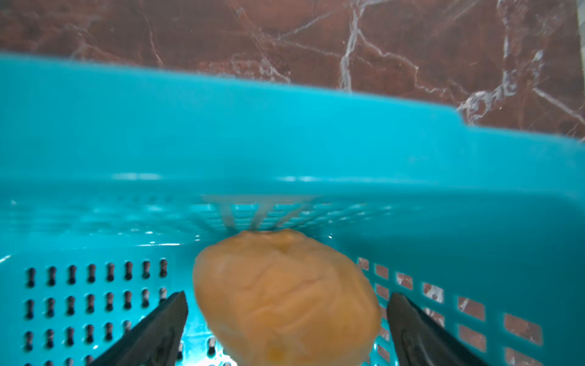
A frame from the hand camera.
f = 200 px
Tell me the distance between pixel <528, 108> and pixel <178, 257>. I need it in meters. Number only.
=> 0.320
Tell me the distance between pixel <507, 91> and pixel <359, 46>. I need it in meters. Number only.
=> 0.152
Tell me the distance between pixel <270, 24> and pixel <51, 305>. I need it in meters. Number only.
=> 0.202
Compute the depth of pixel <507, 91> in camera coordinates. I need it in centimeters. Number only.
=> 18.8
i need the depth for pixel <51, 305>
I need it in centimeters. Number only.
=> 11.0
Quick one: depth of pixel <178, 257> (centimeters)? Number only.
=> 12.2
